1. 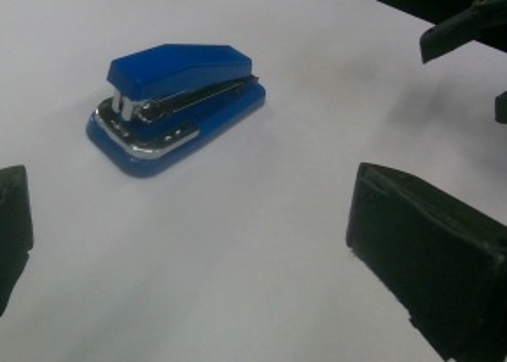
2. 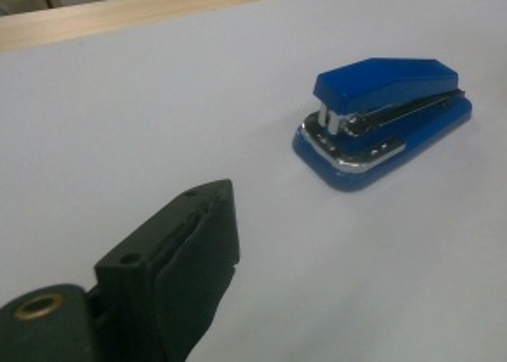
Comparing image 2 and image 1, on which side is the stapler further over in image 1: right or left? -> left
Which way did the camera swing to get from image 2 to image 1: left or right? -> right
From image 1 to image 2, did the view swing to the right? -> no
